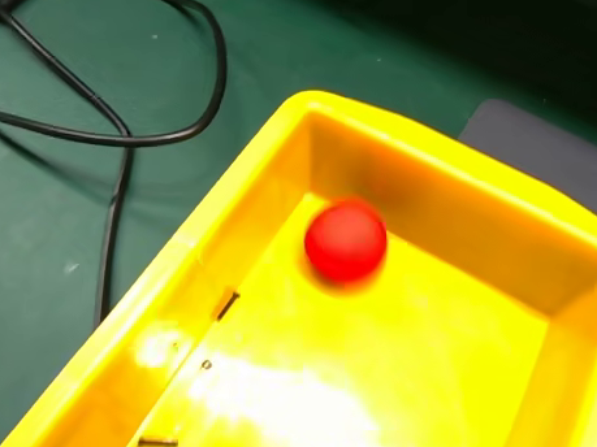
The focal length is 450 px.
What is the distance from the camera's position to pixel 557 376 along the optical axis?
6.48 inches

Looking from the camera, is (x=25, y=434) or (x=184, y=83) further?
(x=184, y=83)

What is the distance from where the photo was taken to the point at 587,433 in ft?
0.427

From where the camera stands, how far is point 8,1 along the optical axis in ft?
0.890

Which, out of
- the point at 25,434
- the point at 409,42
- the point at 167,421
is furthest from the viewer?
the point at 409,42

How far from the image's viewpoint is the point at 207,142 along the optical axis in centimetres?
24.3

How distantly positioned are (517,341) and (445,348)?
0.033 metres

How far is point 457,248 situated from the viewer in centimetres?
20.0

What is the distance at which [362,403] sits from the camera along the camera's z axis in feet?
0.618

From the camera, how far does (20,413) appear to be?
191 mm

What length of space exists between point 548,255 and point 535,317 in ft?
0.134

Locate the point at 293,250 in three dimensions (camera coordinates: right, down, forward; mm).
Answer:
(-3, 13, 217)

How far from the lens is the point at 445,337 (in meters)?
0.198

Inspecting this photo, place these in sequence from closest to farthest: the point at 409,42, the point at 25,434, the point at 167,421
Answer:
the point at 25,434 < the point at 167,421 < the point at 409,42

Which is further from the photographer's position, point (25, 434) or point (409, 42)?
point (409, 42)

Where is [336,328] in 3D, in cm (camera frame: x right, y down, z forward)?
(1.7, 4.8, 20.2)

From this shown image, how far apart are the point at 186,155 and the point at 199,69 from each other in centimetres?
5.4

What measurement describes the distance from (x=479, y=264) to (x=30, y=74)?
0.825 ft

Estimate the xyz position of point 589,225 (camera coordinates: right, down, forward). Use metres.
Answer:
(0.109, 0.001, 0.161)

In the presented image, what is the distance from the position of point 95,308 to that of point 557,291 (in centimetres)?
20.2

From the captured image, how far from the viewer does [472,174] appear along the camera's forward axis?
0.565ft

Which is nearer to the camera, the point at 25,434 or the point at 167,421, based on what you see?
the point at 25,434

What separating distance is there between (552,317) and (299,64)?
18.8 cm
